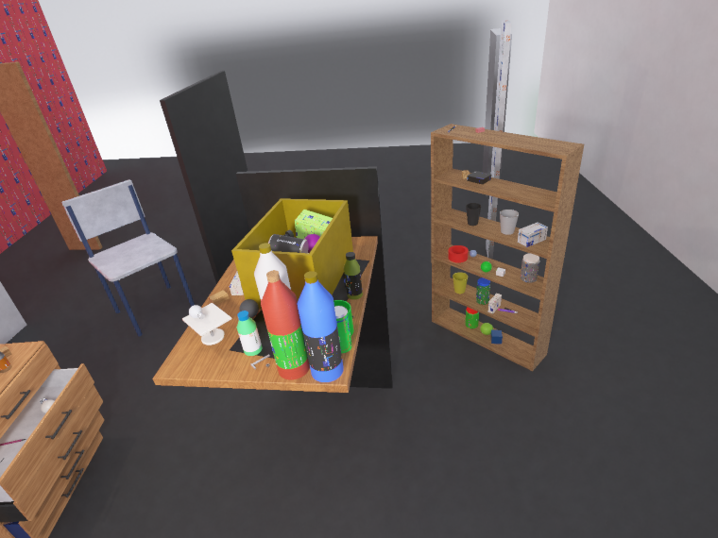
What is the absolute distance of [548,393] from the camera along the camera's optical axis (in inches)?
89.67

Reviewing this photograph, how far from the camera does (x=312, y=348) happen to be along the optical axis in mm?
1140

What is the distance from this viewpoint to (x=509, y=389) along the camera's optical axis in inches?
91.32

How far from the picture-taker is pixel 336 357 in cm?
117.2

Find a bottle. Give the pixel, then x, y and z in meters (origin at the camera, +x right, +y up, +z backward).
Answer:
[352, 277], at (-0.020, -0.025, -1.442)

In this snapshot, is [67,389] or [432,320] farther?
[432,320]

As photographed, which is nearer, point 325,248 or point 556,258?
point 325,248

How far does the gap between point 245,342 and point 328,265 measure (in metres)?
0.361

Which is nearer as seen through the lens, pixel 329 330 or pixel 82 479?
pixel 329 330

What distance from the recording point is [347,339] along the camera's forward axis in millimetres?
1258

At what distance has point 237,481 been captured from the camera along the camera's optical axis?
6.634ft

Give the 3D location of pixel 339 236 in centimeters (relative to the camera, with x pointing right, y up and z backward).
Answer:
(-6.7, 11.2, -156.2)

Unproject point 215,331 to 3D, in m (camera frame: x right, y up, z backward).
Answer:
(-0.441, -0.193, -1.403)

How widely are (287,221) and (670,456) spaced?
1882mm

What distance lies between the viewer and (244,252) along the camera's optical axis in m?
1.377

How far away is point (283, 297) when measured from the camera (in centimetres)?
109.2

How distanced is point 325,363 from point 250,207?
97.1 centimetres

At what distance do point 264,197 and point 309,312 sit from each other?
936 millimetres
